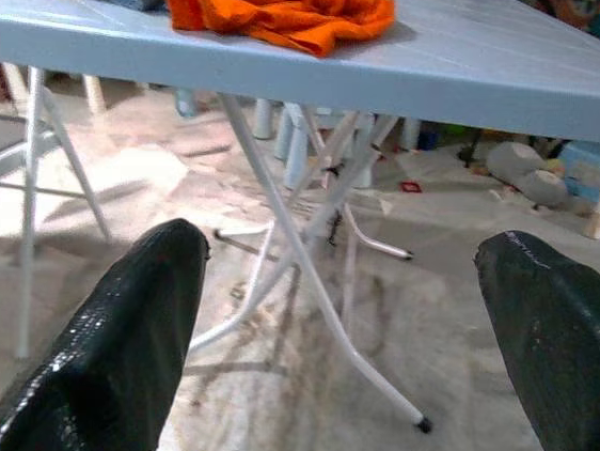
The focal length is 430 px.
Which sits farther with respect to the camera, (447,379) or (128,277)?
(447,379)

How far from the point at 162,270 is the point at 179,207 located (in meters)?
1.419

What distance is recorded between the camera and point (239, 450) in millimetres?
815

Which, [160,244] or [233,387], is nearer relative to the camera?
[160,244]

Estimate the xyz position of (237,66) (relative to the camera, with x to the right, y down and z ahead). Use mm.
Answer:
(-55, -140, 387)

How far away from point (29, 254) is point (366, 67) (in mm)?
843

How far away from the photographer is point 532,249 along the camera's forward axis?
83 millimetres

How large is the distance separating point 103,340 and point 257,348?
98.2 centimetres

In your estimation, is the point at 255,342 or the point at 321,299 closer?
the point at 321,299

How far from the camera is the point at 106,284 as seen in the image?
6.9 cm

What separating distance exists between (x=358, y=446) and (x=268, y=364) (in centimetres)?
25.6

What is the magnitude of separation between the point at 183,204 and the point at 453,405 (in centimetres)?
100.8

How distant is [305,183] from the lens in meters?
1.061

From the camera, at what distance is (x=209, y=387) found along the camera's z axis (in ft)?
2.995

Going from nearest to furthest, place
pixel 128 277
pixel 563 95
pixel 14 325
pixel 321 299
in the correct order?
1. pixel 128 277
2. pixel 563 95
3. pixel 321 299
4. pixel 14 325

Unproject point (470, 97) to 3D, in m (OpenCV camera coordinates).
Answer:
(0.148, -0.110, 0.373)

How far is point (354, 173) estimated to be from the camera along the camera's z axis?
0.691 metres

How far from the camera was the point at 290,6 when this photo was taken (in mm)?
437

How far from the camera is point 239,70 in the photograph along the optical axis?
0.389 metres

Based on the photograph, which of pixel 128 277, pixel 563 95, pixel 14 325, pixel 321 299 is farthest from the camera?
pixel 14 325

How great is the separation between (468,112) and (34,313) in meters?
1.060

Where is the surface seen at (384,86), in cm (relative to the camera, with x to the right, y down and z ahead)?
(7.4, -12.1, 37.8)

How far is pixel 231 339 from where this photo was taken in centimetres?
101.8
